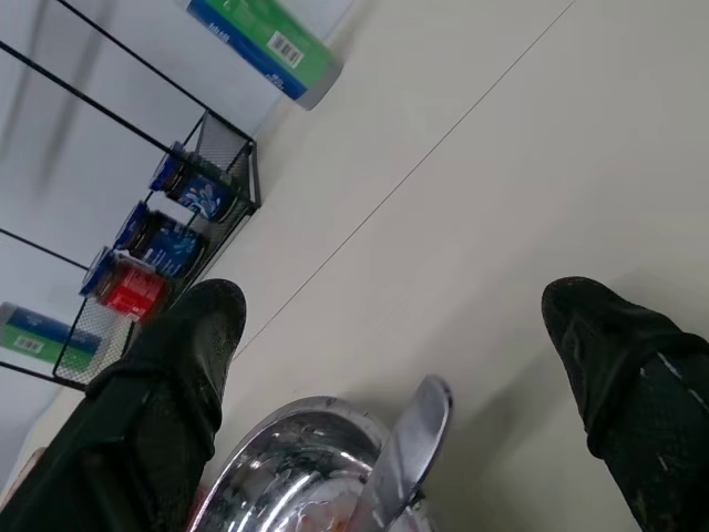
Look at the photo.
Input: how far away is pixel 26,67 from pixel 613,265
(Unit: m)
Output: It comes to 0.629 m.
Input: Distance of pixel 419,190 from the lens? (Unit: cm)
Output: It's 23.1 cm away.
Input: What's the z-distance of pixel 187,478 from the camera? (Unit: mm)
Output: The camera is 70 mm from pixel 187,478.
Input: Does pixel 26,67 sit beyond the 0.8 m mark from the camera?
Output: no
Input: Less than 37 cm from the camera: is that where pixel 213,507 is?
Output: yes
